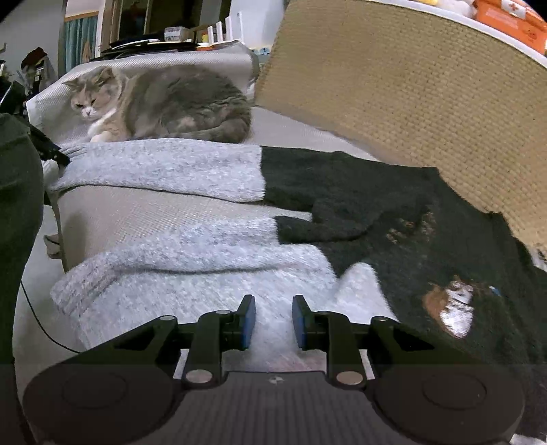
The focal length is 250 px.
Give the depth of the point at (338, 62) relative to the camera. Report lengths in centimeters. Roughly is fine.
54 cm

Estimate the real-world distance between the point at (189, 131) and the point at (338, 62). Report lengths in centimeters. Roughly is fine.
44 cm

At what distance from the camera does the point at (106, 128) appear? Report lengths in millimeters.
418 mm

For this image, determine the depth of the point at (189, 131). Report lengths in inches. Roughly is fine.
17 in

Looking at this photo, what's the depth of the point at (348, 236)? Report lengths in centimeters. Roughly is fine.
28 cm

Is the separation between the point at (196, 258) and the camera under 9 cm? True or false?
false

